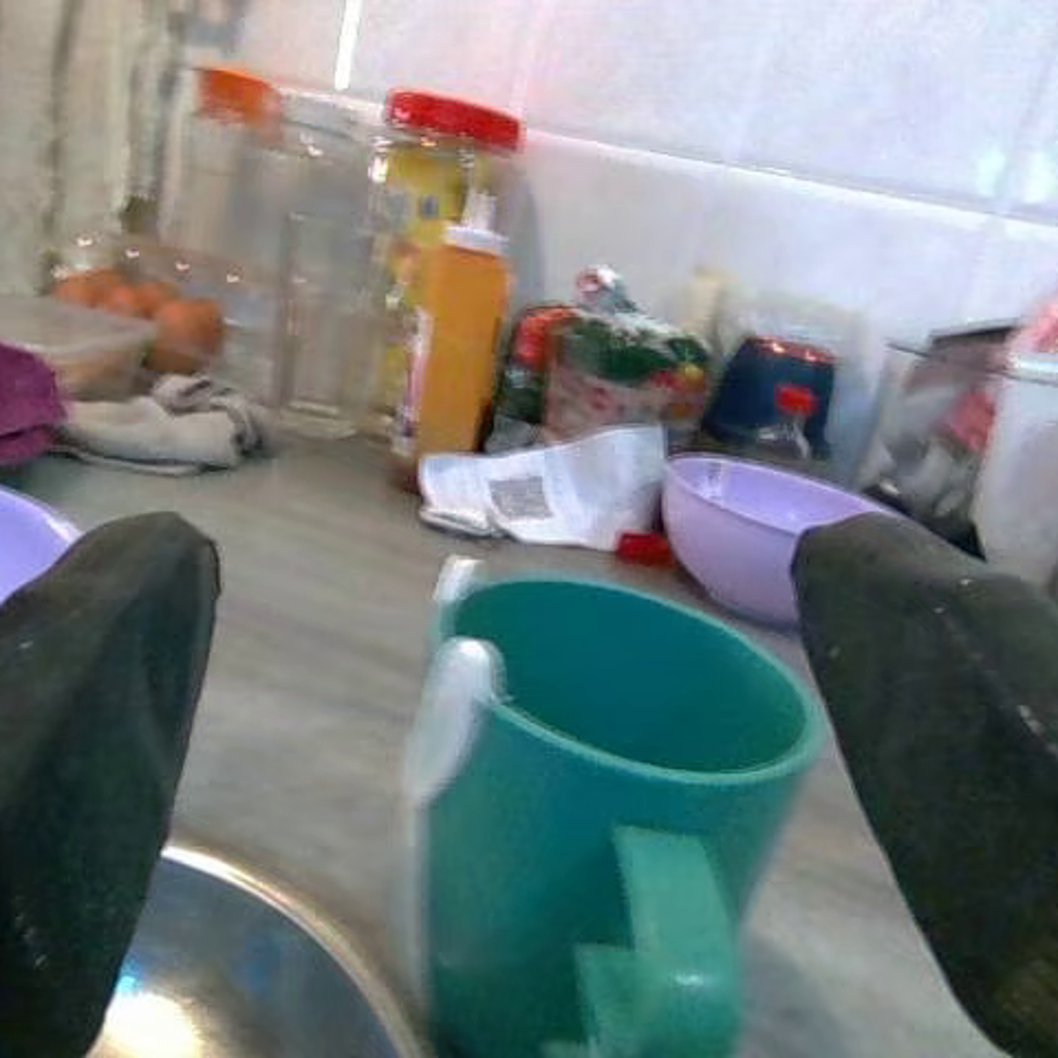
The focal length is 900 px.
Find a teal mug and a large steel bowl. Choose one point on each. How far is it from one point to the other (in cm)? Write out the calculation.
Teal mug: pixel (607, 759), depth ≈ 15.9 cm
Large steel bowl: pixel (234, 968), depth ≈ 17.8 cm
Difference in the image plane ≈ 8.6 cm
Depth difference = 17.8 − 15.9 = 1.9 cm
Total distance = √(difference in the image plane² + depth difference²) = √(8.6² + 1.9²) = 8.8 cm
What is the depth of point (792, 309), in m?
0.622
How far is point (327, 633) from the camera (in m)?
0.372
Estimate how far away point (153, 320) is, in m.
0.698
